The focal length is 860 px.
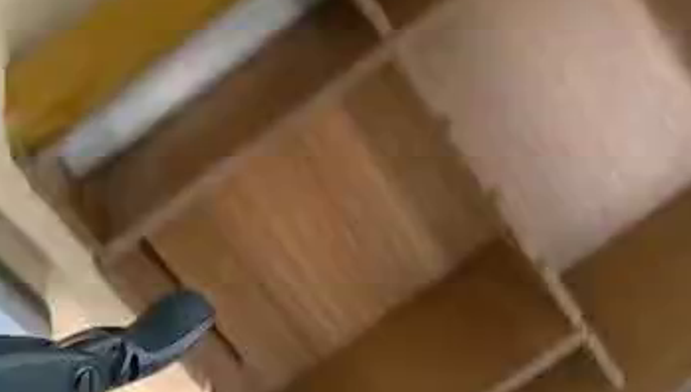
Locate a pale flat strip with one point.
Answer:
(185,72)

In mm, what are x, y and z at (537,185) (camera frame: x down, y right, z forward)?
(-4, 68, 310)

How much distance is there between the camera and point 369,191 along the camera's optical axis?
0.299 m

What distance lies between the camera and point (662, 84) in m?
0.309

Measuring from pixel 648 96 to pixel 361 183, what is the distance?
106 mm

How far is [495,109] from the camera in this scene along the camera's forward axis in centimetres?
30.0

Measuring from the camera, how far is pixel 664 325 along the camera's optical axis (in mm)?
285

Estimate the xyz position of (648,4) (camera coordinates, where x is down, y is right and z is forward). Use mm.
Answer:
(-65, 103, 301)

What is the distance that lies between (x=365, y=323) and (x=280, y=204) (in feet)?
0.179

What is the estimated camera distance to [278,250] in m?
0.299

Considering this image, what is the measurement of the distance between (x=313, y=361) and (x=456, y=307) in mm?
55

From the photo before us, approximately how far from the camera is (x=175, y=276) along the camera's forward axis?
294 millimetres

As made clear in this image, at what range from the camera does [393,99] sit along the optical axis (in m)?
0.292

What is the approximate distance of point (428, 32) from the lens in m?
0.288

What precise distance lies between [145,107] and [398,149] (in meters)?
0.087
